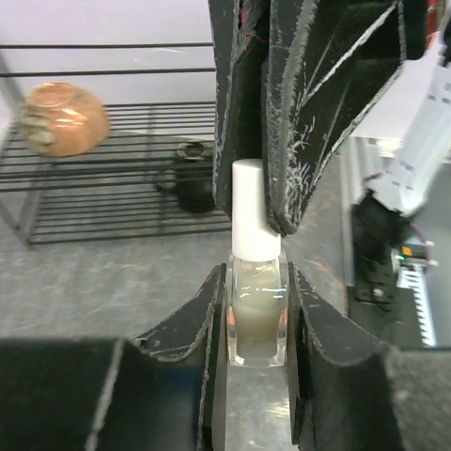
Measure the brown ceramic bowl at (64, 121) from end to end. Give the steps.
Real size ~ 11.0 cm
Opposite edges: (64, 83), (64, 156)
Apparent size = 156 - 83 = 73 px
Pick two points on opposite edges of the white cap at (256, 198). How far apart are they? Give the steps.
Real size ~ 3.2 cm
Opposite edges: (256, 159), (256, 261)
Apparent size = 261 - 159 = 102 px
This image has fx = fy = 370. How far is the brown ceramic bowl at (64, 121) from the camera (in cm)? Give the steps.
Depth = focal length * real size / apparent size = 370 * 11.0 / 73 = 55.8 cm
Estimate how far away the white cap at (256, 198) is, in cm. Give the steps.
Depth = focal length * real size / apparent size = 370 * 3.2 / 102 = 11.6 cm
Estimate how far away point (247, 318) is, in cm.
11.7
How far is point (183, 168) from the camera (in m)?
0.571
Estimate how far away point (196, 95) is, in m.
0.782
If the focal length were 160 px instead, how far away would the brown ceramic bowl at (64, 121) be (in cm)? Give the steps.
Depth = focal length * real size / apparent size = 160 * 11.0 / 73 = 24.1 cm
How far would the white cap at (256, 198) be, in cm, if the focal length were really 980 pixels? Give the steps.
Depth = focal length * real size / apparent size = 980 * 3.2 / 102 = 30.7 cm
